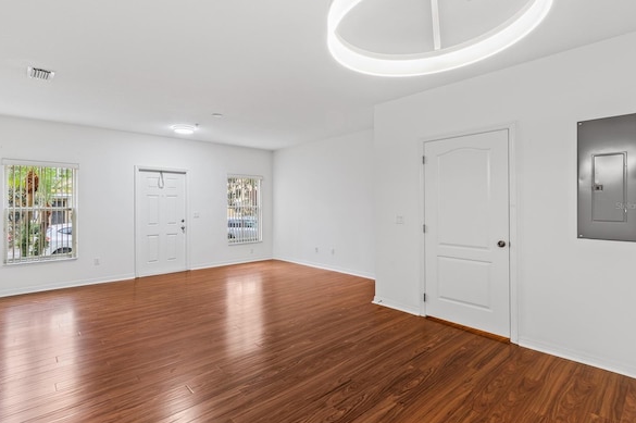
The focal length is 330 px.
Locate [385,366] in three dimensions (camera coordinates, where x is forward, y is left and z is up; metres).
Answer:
(2.79, -0.56, -1.30)

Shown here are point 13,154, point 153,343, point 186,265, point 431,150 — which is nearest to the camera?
point 153,343

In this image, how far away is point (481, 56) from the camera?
2.60m

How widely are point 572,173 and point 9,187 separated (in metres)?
7.21

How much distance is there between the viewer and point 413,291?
411cm

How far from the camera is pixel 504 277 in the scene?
3.36 meters

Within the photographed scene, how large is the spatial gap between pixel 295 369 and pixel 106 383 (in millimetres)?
1461

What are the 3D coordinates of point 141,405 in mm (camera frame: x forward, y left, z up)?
(2215, 1209, -1325)

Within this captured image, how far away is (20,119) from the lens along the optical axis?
484 cm

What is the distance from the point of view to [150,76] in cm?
338

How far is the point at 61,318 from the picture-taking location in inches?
153

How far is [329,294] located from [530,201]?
2926 mm

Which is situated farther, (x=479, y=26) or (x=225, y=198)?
(x=225, y=198)

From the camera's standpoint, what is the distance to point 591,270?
287cm

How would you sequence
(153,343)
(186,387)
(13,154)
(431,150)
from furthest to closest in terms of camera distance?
(13,154) > (431,150) > (153,343) > (186,387)

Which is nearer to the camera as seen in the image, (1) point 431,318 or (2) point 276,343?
(2) point 276,343

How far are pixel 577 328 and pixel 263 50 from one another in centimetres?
368

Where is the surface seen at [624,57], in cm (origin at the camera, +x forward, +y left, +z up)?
(270, -247, 125)

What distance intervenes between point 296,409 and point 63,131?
5740mm

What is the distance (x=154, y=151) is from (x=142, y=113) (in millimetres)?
1685

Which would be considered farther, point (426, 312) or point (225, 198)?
point (225, 198)

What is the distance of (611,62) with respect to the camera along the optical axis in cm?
275

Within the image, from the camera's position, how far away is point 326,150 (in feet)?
22.6
